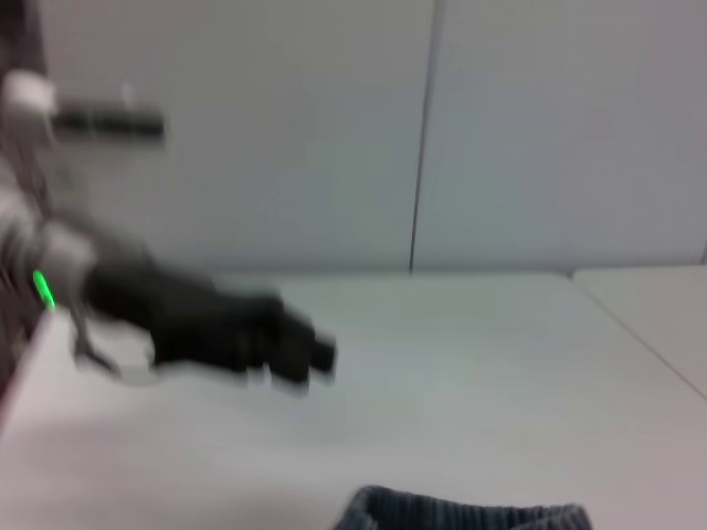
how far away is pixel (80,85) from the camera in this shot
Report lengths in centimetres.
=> Approximately 68.4cm
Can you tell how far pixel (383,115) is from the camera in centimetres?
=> Approximately 73.3cm
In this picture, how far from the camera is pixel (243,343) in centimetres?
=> Approximately 40.0cm
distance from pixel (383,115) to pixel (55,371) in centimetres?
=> Approximately 41.4cm
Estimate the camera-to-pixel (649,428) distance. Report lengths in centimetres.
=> Approximately 54.8cm
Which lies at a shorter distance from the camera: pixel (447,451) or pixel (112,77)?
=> Pixel (447,451)
